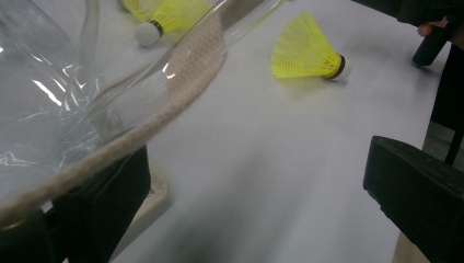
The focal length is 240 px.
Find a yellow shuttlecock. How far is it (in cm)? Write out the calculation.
Position in the image: (304, 57)
Edges: (283, 77), (327, 41)
Apparent span = sqrt((327 - 283)^2 + (77 - 41)^2) = 57 px
Real span: about 5.4 cm
Distance = focal length * real span / apparent span = 240 * 5.4 / 57 = 22.7 cm
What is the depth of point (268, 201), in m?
0.155
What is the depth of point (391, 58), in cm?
33.3
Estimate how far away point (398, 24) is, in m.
0.433
